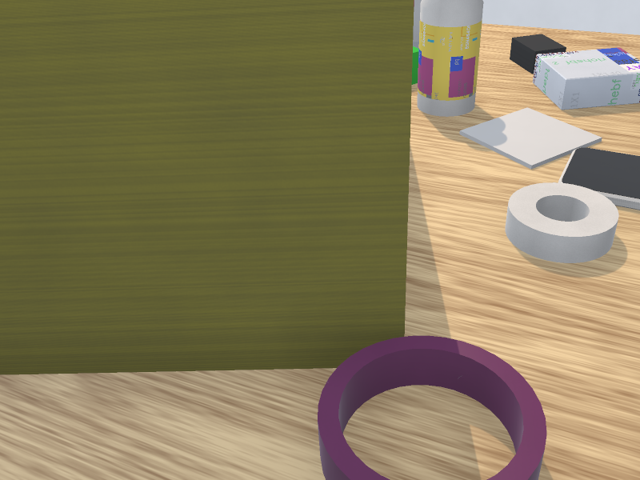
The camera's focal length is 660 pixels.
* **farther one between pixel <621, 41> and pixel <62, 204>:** Pixel <621, 41>
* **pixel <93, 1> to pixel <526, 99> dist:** 46 cm
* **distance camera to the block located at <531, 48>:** 66 cm
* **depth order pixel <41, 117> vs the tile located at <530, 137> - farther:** The tile located at <530, 137>
